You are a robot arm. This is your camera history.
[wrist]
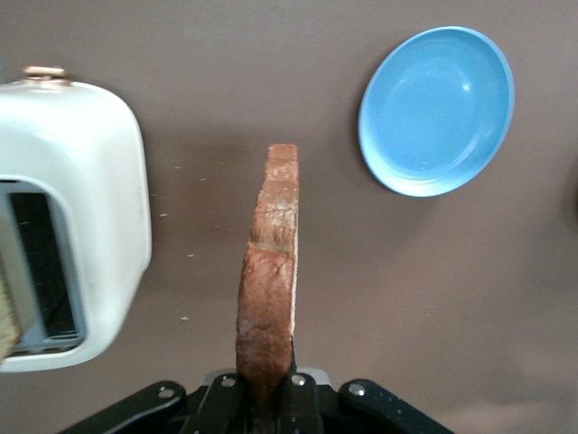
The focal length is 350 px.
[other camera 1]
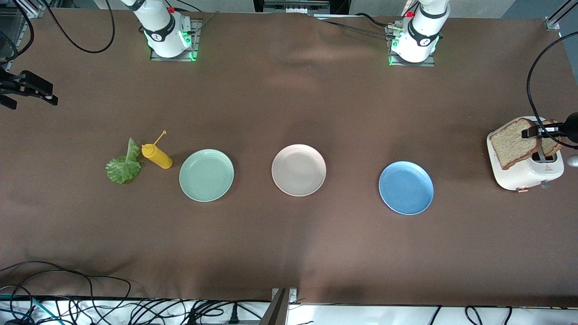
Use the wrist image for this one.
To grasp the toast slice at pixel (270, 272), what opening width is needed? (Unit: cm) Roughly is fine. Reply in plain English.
The breadth of the toast slice at pixel (270, 272) is about 2 cm.
